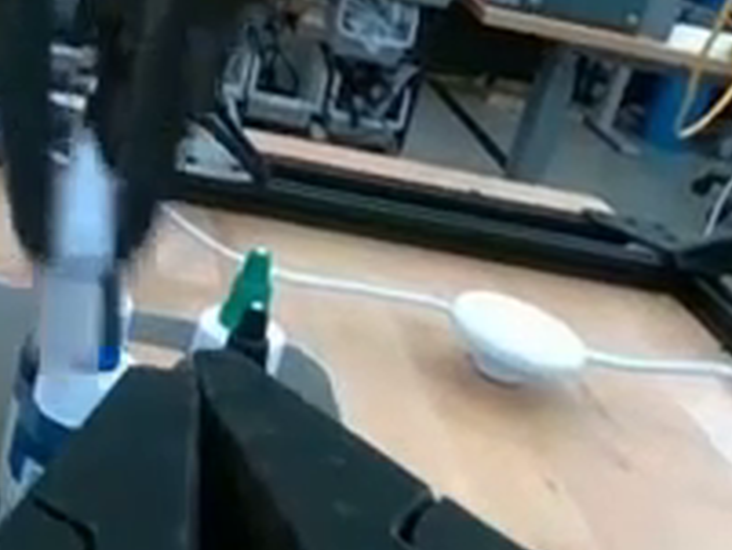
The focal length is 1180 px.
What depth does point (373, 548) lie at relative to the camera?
0.07 m

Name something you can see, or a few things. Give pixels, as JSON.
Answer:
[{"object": "small food coloring bottle", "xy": [67, 318]}]

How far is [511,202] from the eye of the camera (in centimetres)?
84.4

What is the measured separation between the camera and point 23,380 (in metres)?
0.33

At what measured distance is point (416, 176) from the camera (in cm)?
86.3

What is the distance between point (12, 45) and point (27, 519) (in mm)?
167

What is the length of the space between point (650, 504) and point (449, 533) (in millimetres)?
498

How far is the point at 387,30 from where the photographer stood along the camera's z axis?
2231mm

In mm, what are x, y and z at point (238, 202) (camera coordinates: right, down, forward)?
(-80, -45, 737)

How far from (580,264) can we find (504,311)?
0.605 ft

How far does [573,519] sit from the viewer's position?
522 millimetres

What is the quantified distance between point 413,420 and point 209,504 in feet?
1.54

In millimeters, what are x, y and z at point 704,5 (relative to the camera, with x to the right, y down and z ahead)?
(657, -547, 2575)

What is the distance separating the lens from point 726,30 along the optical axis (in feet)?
8.08

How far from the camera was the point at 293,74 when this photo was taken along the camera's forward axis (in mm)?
2261
